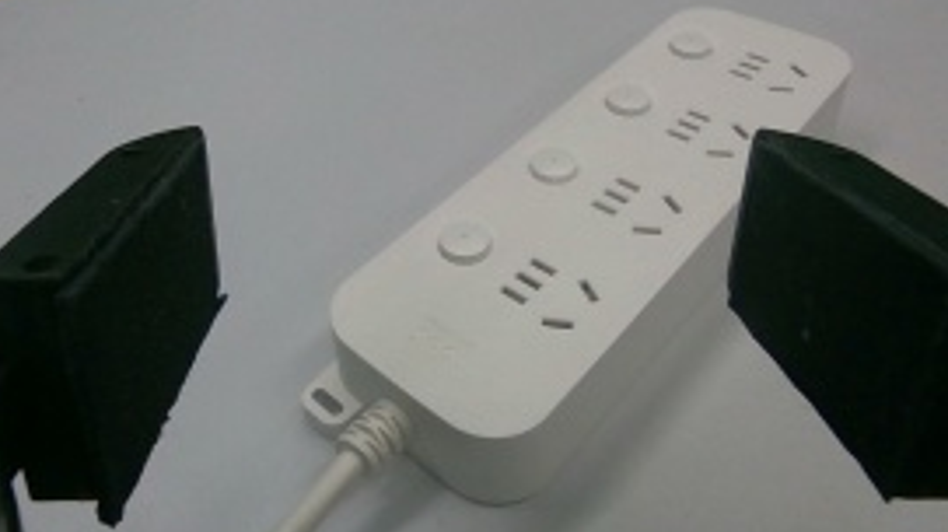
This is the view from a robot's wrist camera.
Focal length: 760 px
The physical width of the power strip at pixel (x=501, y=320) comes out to 7.2 cm.
